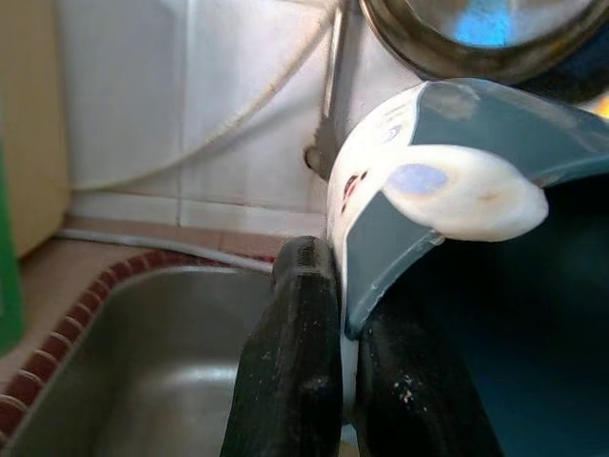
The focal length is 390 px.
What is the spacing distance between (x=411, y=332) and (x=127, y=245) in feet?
1.316

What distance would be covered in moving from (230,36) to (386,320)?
1.390ft

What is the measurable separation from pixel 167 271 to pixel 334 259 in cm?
35.2

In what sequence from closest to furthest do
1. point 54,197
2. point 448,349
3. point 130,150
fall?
point 448,349 → point 54,197 → point 130,150

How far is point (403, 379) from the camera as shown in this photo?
5.6 centimetres

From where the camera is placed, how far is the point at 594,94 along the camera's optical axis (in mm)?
452

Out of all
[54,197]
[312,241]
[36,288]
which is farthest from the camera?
[54,197]

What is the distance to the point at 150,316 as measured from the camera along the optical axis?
383 mm

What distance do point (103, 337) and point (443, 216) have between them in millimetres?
336

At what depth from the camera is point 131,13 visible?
0.392 m

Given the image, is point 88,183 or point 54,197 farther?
point 88,183

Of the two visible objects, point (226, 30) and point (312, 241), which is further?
point (226, 30)

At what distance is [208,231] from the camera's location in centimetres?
47.1

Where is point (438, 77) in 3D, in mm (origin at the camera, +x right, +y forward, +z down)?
(145, 421, -164)

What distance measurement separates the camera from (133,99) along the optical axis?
0.418m

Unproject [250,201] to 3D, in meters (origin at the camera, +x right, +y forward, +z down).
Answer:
(-0.070, 0.475, -0.030)

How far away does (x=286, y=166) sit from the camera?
46.5cm

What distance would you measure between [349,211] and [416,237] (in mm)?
18

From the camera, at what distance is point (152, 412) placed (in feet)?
1.257

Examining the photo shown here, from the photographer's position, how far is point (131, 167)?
0.439 meters

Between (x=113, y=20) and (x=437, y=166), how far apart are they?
0.442m

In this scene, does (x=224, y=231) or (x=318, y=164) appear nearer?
(x=318, y=164)

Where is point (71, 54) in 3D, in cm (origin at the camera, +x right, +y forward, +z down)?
(-24.5, 39.5, -17.8)
